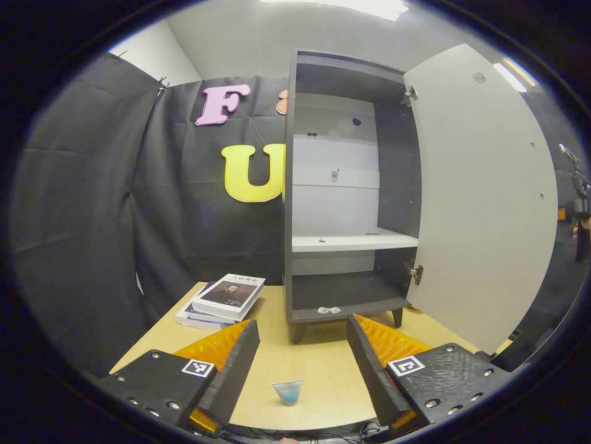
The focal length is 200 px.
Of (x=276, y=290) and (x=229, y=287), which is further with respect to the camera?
(x=276, y=290)

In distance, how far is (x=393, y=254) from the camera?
1.926ft

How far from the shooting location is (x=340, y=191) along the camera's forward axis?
2.309 ft

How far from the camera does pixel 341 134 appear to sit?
69.9 cm

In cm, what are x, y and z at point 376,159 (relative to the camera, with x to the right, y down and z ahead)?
(32.8, -29.0, 71.7)

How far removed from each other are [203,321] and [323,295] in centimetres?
39.5

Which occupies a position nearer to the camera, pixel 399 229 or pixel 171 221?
pixel 399 229

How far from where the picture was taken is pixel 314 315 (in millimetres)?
437

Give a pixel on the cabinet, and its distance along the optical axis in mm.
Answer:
[339,185], 703 mm

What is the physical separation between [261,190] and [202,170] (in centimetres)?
34.4

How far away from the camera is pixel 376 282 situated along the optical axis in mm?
608

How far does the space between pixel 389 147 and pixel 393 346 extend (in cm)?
72.3

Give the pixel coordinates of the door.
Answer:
(480, 203)

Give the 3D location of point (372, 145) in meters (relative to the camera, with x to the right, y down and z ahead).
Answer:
(0.318, -0.363, 0.716)

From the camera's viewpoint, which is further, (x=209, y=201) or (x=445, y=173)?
(x=209, y=201)

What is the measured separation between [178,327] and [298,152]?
0.832 m

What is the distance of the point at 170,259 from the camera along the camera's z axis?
0.869 metres

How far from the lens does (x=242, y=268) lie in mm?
927

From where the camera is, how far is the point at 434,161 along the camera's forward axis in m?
0.382

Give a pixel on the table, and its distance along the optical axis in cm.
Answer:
[314,363], 38.8 cm
